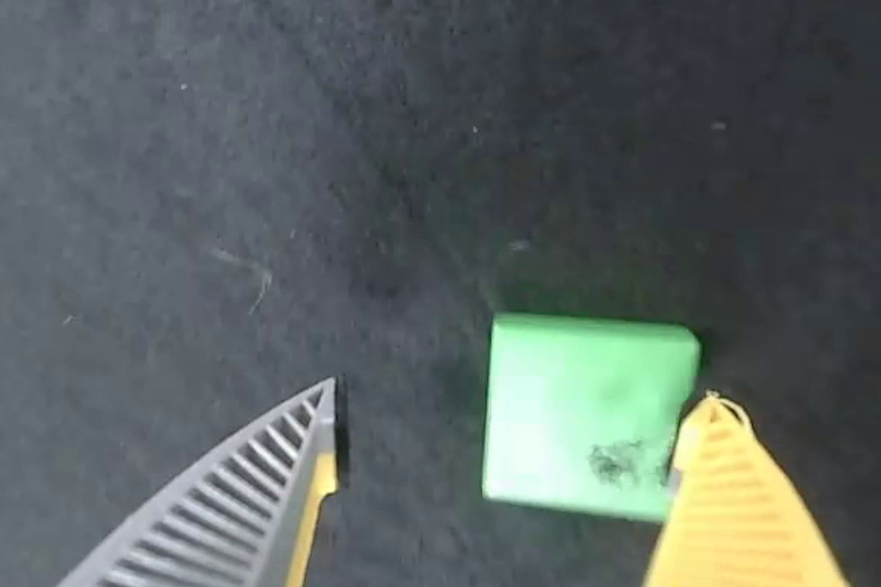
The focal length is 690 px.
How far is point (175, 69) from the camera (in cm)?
13.4
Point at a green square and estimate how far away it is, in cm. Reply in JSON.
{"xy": [588, 394], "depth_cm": 12.6}
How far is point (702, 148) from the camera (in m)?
0.11
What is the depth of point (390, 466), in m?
0.14
